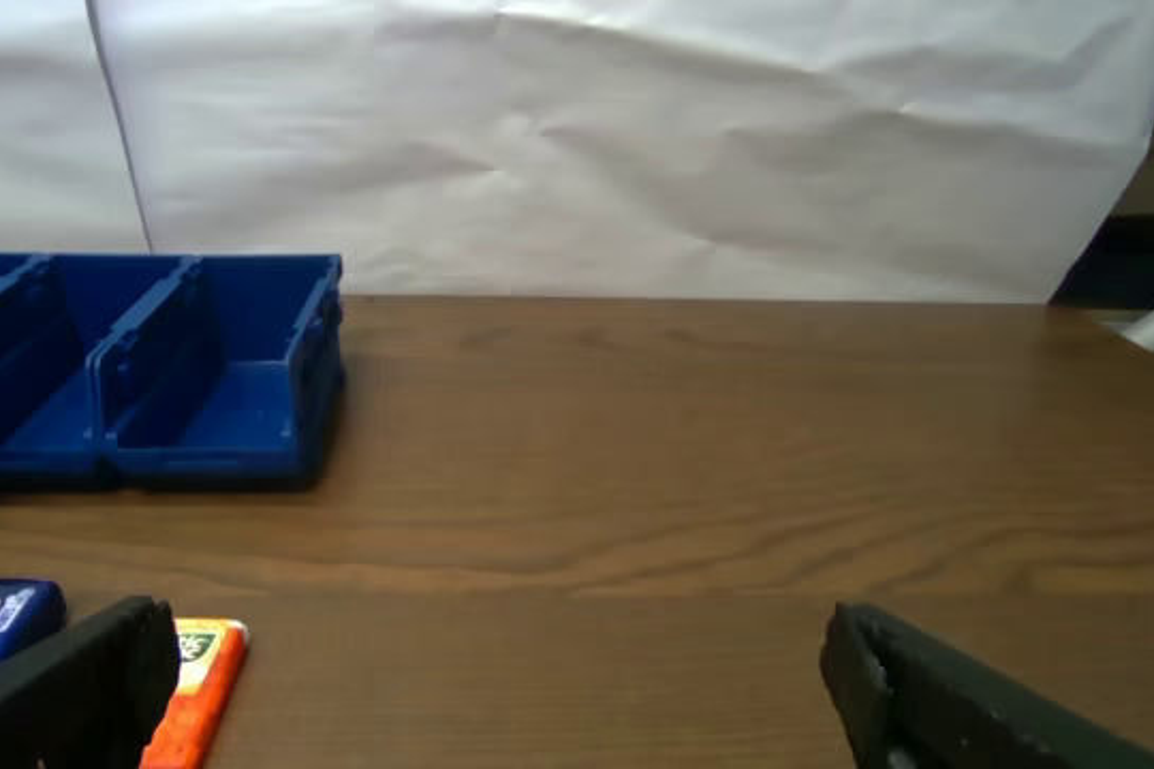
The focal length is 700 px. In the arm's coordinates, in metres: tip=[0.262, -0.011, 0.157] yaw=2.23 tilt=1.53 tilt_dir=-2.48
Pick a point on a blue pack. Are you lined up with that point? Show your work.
Blue pack: at (5, 611)
Spot straight below the gripper: below the image
Error right in the image: about -0.199 m
Error up in the image: about 0.117 m
Image right, in the arm's axes = (cos(yaw), sin(yaw)) = (cos(2.23), sin(2.23)) = (-0.612, 0.790)
Image up, in the arm's axes = (-sin(yaw), cos(yaw)) = (-0.790, -0.612)
Move = error right * image right + error up * image up = -0.199 * (-0.612, 0.790) + 0.117 * (-0.790, -0.612) = (0.029, -0.229) m
New position = tip + move = (0.262, -0.011) + (0.029, -0.229) = (0.291, -0.240) m
Distance to move = sqrt(0.029^2 + (-0.229)^2) = 0.231 m
Lined up (within 0.02 m)? 0.231 >= 0.02, so no
